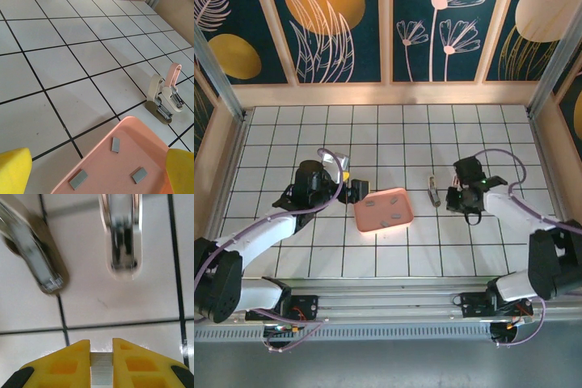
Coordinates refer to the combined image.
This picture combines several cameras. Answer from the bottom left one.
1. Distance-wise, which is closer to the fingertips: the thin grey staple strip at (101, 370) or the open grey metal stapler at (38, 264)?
The thin grey staple strip.
